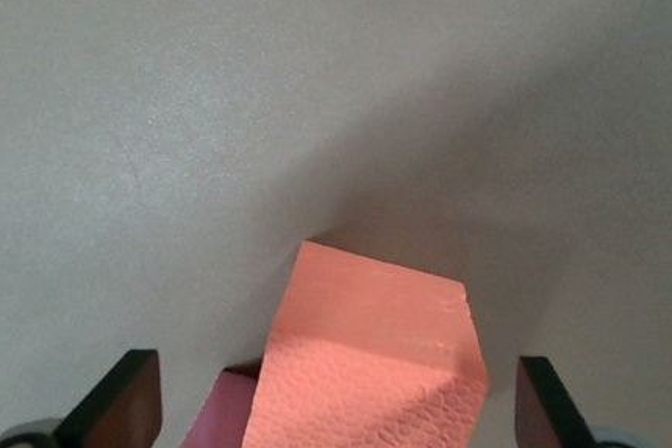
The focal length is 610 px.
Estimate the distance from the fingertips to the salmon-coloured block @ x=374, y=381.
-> 11 mm
